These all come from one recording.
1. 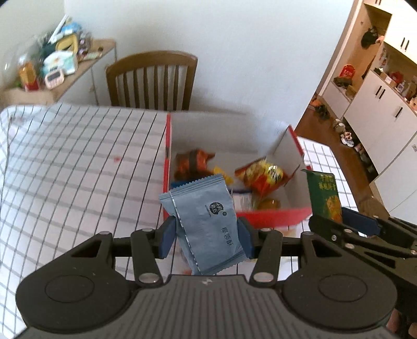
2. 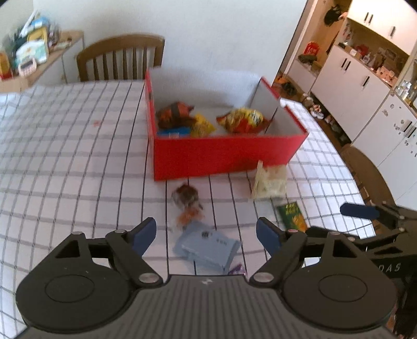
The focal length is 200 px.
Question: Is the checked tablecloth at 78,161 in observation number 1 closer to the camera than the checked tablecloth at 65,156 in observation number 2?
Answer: no

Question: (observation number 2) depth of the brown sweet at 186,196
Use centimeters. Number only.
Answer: 29.1

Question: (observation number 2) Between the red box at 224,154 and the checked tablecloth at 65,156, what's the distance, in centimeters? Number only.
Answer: 30.5

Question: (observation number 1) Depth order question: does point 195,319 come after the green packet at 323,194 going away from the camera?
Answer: no

